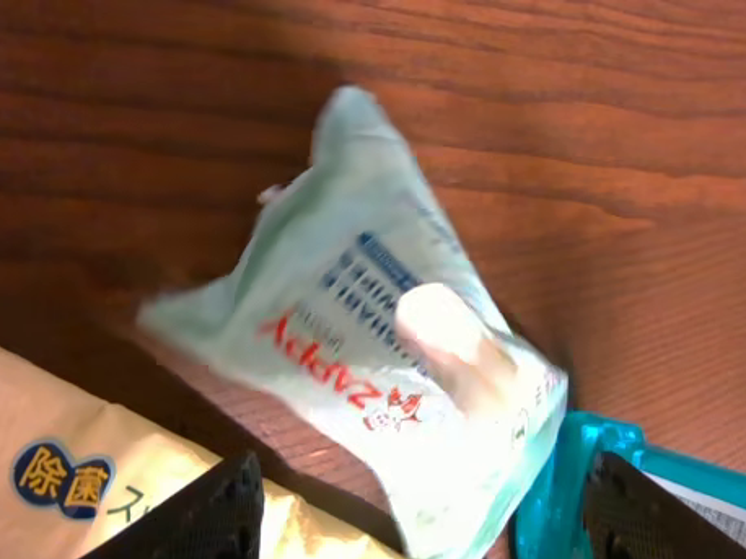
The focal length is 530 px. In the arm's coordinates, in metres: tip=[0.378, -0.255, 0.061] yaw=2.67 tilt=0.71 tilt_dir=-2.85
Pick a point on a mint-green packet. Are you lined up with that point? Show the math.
Mint-green packet: pixel (385, 318)
Where the gripper would land if it went straight down: (313, 422)
Gap right in the picture ≈ 0.015 m
Gap up in the picture ≈ 0.028 m
Picture right, in the arm's axes = (cos(yaw), sin(yaw)) = (cos(2.67), sin(2.67)) = (-0.891, 0.454)
Picture up, in the arm's axes = (-sin(yaw), cos(yaw)) = (-0.454, -0.891)
Move = gap right · picture right + gap up · picture up = 0.015 · (-0.891, 0.454) + 0.028 · (-0.454, -0.891) = (-0.026, -0.018) m
Target = tip + move = (0.378, -0.255) + (-0.026, -0.018) = (0.352, -0.273) m
Distance to move = √((-0.026)² + (-0.018)²) = 0.032 m
Lined up (within 0.02 m)? 0.032 ≥ 0.02, so no
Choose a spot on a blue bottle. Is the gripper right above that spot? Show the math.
Blue bottle: pixel (743, 514)
Where the gripper would land if it went straight down: (313, 422)
Gap right in the picture ≈ 0.098 m
Gap up in the picture ≈ -0.024 m
Picture right, in the arm's axes = (cos(yaw), sin(yaw)) = (cos(2.67), sin(2.67)) = (-0.891, 0.454)
Picture up, in the arm's axes = (-sin(yaw), cos(yaw)) = (-0.454, -0.891)
Move = gap right · picture right + gap up · picture up = 0.098 · (-0.891, 0.454) + (-0.024) · (-0.454, -0.891) = (-0.076, 0.066) m
Target = tip + move = (0.378, -0.255) + (-0.076, 0.066) = (0.302, -0.189) m
Distance to move = √((-0.076)² + 0.066²) = 0.101 m
Lined up (within 0.02 m)? 0.101 ≥ 0.02, so no
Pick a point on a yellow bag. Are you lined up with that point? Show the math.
Yellow bag: pixel (26, 457)
Where the gripper would land if it went straight down: (313, 422)
Gap right in the picture ≈ -0.062 m
Gap up in the picture ≈ 0.002 m
Picture right, in the arm's axes = (cos(yaw), sin(yaw)) = (cos(2.67), sin(2.67)) = (-0.891, 0.454)
Picture up, in the arm's axes = (-sin(yaw), cos(yaw)) = (-0.454, -0.891)
Move = gap right · picture right + gap up · picture up = -0.062 · (-0.891, 0.454) + 0.002 · (-0.454, -0.891) = (0.054, -0.030) m
Target = tip + move = (0.378, -0.255) + (0.054, -0.030) = (0.432, -0.285) m
Distance to move = √(0.054² + (-0.030)²) = 0.062 m
Lined up (within 0.02 m)? 0.062 ≥ 0.02, so no
